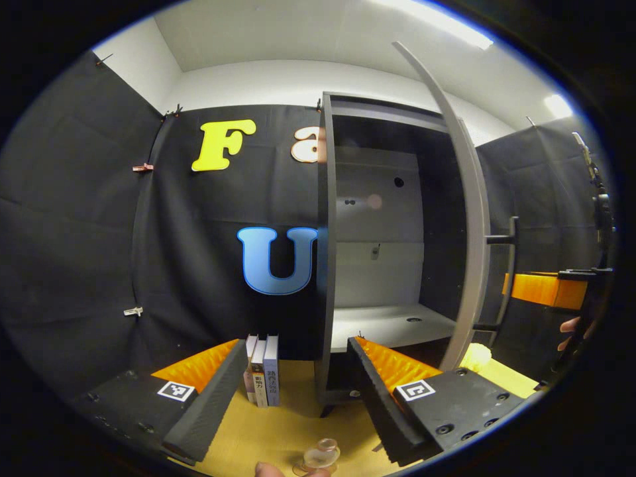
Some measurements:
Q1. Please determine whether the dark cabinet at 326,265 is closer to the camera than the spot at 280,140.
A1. yep

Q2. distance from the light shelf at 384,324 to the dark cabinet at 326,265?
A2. 29.0 centimeters or so.

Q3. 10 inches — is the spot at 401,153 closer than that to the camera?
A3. nope

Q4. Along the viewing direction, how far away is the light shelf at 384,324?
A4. Depth: 50.6 centimeters.

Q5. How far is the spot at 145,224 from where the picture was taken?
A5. That's 70.1 centimeters.

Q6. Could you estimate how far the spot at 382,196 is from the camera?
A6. I'd say 68.1 centimeters.

